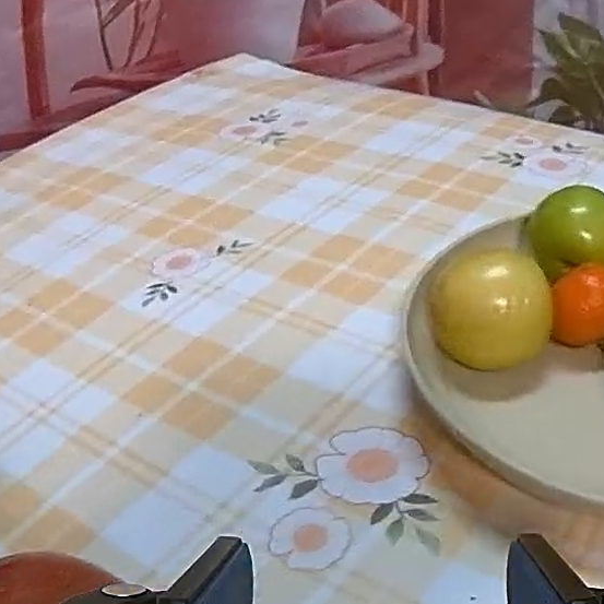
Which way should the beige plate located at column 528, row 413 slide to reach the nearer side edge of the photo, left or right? Right.
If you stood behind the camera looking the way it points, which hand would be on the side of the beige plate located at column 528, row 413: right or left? Right.
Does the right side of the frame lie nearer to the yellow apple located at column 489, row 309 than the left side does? Yes.
